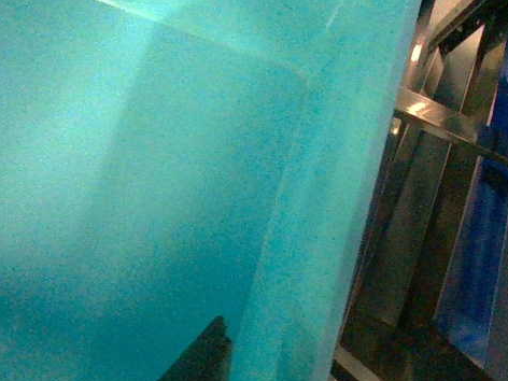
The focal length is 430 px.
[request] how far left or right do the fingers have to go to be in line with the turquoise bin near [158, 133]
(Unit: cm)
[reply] 6.2 cm to the left
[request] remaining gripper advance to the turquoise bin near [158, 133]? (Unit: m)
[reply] 0.095 m
